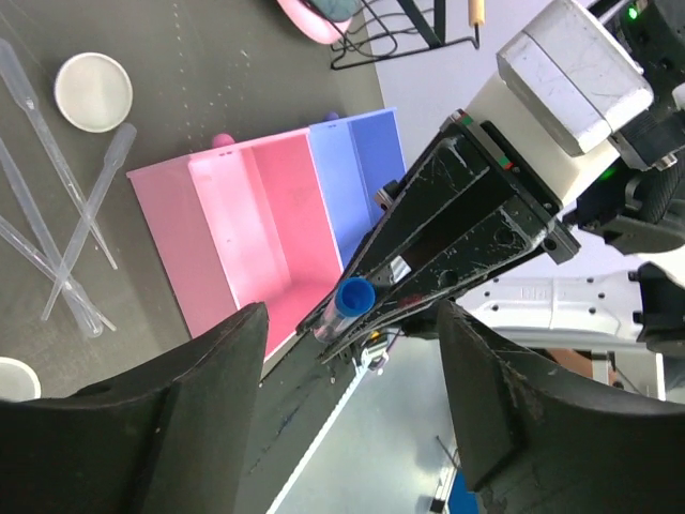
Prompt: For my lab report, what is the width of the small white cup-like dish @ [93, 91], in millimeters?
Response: 50 mm

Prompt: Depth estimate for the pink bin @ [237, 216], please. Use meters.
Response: 0.409 m

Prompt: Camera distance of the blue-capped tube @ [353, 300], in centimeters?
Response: 14.9 cm

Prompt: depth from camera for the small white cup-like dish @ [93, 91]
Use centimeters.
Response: 28.7 cm

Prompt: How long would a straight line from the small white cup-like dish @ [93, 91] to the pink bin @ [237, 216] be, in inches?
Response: 6.3 in

